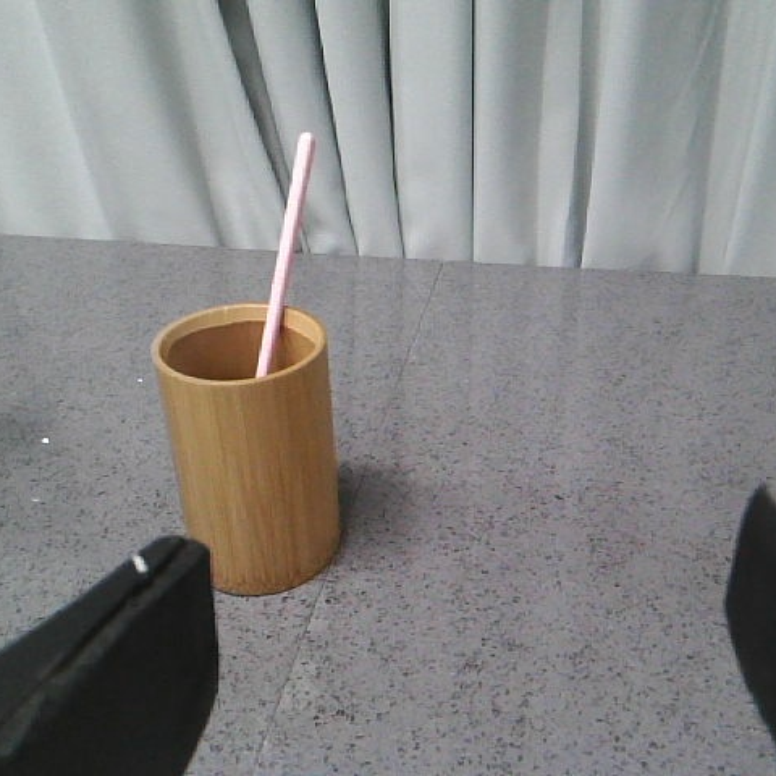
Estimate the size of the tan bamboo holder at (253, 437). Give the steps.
Physical size ≈ 15.0 cm
Opposite edges: (231, 306), (286, 588)
Apparent size = √((286 - 231)² + (588 - 306)²) = 287 px
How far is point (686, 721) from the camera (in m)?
0.353
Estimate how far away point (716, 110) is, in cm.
72.2
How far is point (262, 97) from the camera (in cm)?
74.7
